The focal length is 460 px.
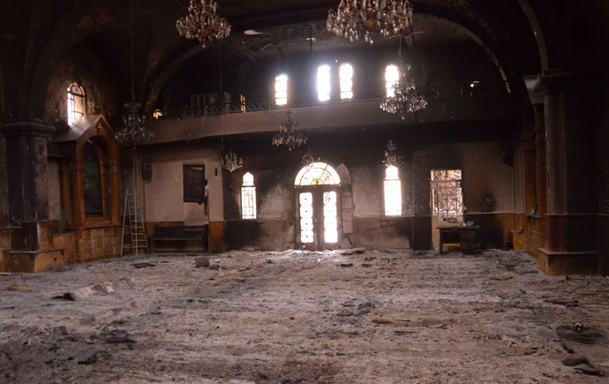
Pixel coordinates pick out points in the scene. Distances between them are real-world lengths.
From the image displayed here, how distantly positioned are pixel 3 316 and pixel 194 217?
29.0ft

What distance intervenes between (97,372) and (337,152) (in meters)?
11.2

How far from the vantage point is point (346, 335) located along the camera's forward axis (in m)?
5.00

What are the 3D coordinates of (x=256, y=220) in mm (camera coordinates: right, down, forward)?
(-1568, 920, 14977)

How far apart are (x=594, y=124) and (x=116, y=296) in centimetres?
886

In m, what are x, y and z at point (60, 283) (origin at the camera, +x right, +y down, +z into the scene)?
(-4.96, 1.87, 9.34)

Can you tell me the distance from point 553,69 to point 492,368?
6492 millimetres

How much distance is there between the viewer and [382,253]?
12945 millimetres

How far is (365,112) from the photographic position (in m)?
12.8

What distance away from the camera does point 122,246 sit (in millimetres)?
14367

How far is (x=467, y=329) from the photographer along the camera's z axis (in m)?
5.05

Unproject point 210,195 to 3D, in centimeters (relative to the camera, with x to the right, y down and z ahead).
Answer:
(-306, 12, 1498)

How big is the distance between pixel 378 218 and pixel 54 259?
8937mm

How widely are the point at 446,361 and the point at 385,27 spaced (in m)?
5.23

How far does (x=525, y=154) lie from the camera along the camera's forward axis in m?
11.9

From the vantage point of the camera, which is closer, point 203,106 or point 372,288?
point 372,288

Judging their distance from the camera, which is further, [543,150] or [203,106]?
[203,106]

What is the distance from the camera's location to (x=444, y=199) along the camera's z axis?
531 inches

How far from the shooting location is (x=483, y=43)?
475 inches

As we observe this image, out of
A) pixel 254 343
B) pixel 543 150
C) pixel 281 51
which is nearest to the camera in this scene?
pixel 254 343

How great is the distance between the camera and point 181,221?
15203 mm

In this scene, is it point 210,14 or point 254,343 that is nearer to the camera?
point 254,343

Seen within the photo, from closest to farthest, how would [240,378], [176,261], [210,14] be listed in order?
[240,378], [210,14], [176,261]
